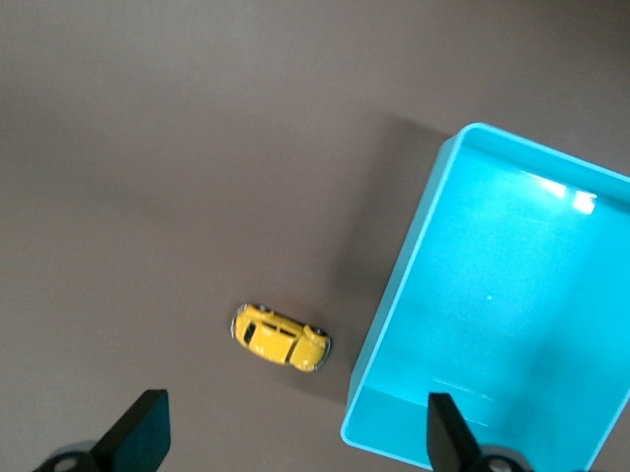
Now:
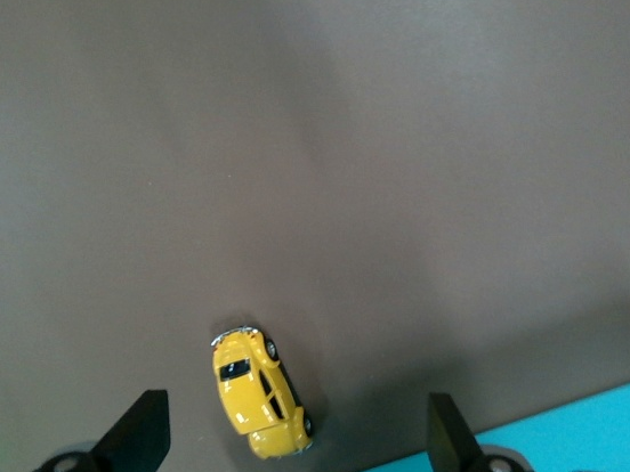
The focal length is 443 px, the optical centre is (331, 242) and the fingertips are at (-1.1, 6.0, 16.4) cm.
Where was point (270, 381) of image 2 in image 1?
[272, 322]
